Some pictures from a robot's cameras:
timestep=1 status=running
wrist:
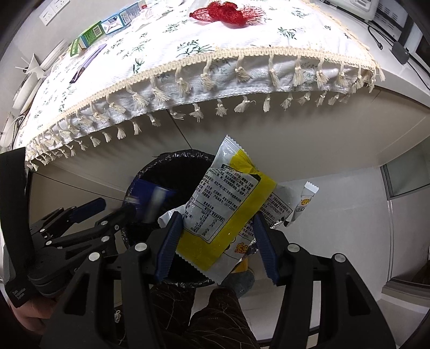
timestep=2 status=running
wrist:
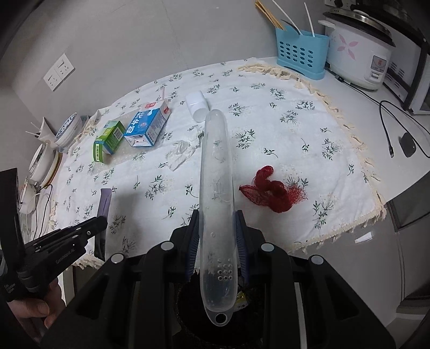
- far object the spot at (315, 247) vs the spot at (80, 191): spot at (80, 191)
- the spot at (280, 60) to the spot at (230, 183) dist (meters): 0.481
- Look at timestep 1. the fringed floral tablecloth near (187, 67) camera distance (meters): 0.135
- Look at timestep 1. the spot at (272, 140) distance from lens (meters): 0.346
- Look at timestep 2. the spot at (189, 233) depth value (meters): 0.089
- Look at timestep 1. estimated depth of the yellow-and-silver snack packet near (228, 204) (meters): 0.118
